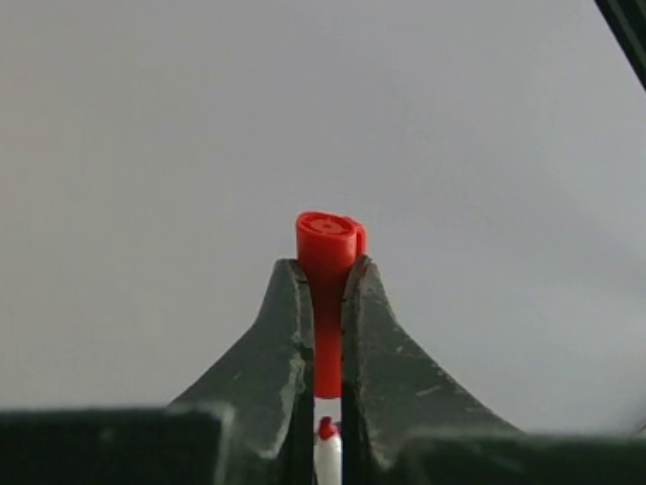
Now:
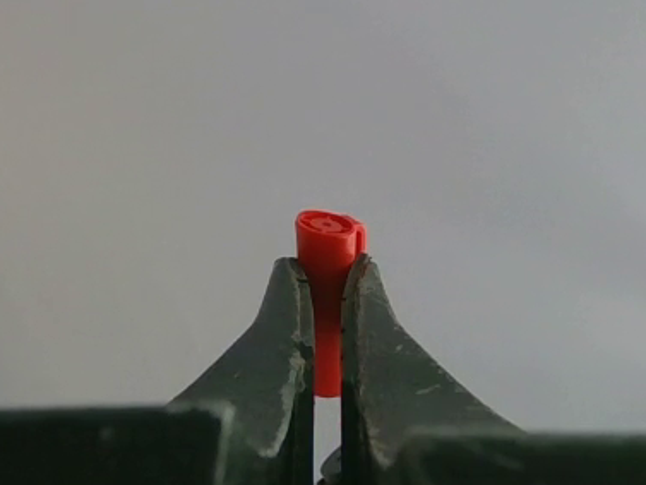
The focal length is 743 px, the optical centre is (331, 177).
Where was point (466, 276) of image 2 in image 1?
[422, 272]
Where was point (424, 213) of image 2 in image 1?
[380, 212]
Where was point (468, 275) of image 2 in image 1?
[424, 271]
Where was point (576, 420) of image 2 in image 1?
[530, 409]
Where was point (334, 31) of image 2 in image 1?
[289, 35]
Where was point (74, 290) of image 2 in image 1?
[34, 296]
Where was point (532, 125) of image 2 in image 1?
[482, 125]
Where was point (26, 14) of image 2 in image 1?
out of view
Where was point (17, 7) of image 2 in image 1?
out of view
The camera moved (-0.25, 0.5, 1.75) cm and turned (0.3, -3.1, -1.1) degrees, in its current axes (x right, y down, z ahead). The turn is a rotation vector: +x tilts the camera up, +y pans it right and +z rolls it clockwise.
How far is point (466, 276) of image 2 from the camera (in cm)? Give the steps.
In image 1: (422, 272)
Lens distortion: small
Without the rotation = (422, 272) rotated by (-0.3, 3.1, 1.1) degrees = (461, 279)
Parallax in x = 461 - 466 = -5 px, too small to triangulate
Depth by eye ≈ 86.3 cm
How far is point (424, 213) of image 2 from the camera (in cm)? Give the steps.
In image 1: (380, 212)
Lens distortion: small
Without the rotation = (380, 212) rotated by (-0.3, 3.1, 1.1) degrees = (420, 217)
Parallax in x = 420 - 424 = -4 px, too small to triangulate
Depth by eye ≈ 86.2 cm
